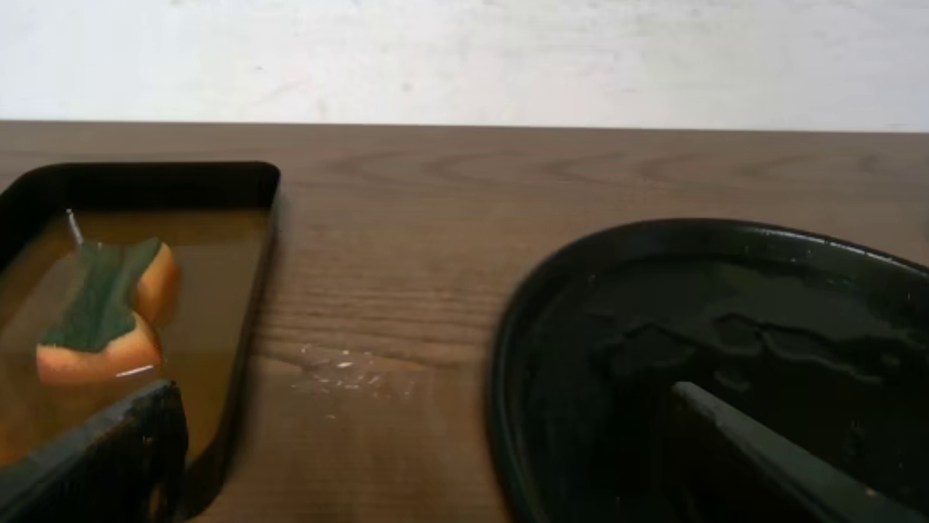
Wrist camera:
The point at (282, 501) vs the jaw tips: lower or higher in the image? lower
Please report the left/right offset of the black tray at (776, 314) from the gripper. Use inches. 9.0 to the right
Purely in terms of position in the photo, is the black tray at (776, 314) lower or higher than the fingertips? higher
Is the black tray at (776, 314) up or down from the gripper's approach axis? down
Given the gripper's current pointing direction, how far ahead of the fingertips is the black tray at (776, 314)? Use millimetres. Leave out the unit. 229
